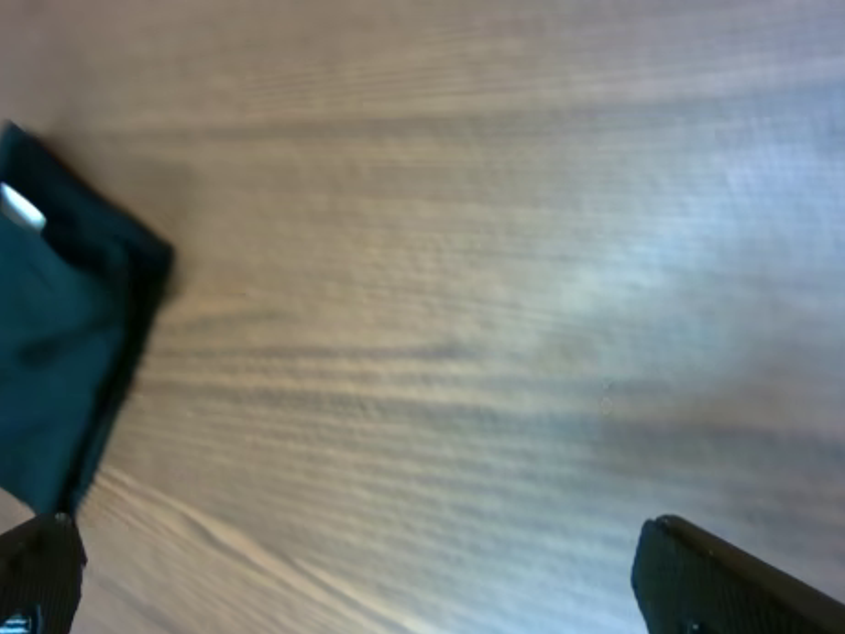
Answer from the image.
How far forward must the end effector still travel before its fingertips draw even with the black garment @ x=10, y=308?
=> 23.8 centimetres.
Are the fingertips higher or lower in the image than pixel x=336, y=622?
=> Higher.
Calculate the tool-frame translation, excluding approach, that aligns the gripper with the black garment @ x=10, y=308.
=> Left 20.0 centimetres, down 5.9 centimetres.
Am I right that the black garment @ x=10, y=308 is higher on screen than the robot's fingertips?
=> Yes.
